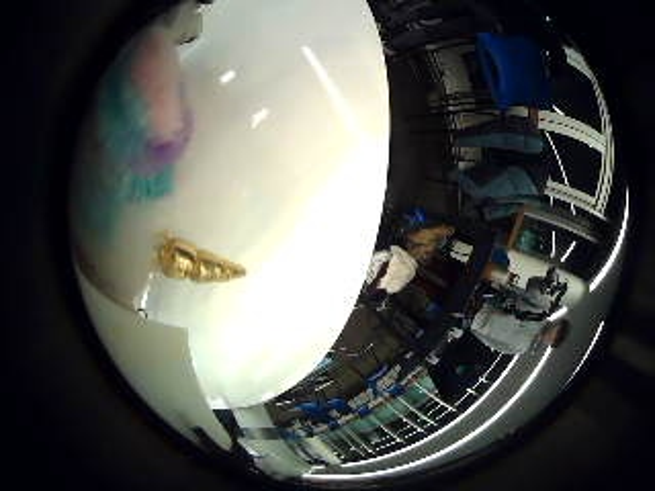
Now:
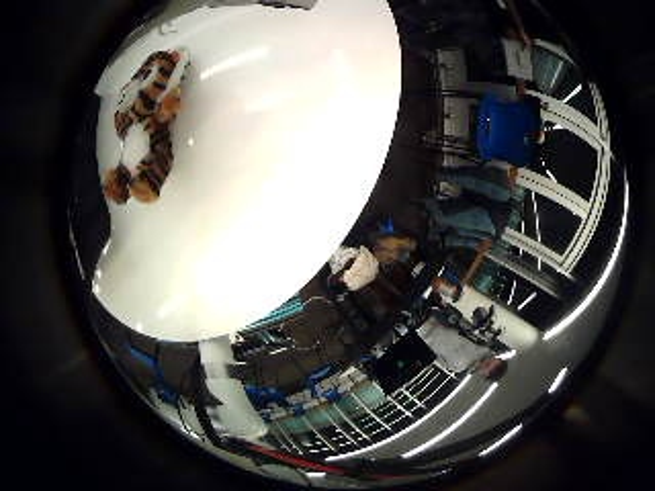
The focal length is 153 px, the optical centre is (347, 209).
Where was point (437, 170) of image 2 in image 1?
[451, 136]
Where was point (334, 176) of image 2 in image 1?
[272, 240]
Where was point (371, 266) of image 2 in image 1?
[408, 265]
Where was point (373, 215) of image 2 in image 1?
[397, 207]
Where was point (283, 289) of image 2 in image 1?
[288, 377]
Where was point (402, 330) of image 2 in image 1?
[456, 333]
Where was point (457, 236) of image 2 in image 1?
[496, 205]
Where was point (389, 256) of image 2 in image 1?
[426, 250]
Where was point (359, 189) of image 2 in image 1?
[350, 234]
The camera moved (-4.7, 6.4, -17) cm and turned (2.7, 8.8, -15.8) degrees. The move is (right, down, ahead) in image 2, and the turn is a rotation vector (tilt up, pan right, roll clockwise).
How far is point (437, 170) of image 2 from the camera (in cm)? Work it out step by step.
Match in image 1: (451, 136)
Lens distortion: too large to triangulate
Depth ~ 113.0 cm
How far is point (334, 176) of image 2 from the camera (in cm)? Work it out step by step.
Match in image 1: (272, 240)
Lens distortion: small
With the camera's turn undone = (272, 240) rotated by (-2.7, -8.8, 15.8) degrees = (232, 223)
Shift in x = 232 - 334 = -102 px
Pixels from centre = 232 - 347 = -115 px
Depth = (focal length * move right - pixels from centre * move ahead) / shift = (153 * (-4.7) - (-115) * (-17)) / (-102) = (-719.1 - 1955) / (-102) = -2674.1 / (-102) = 26.2 cm
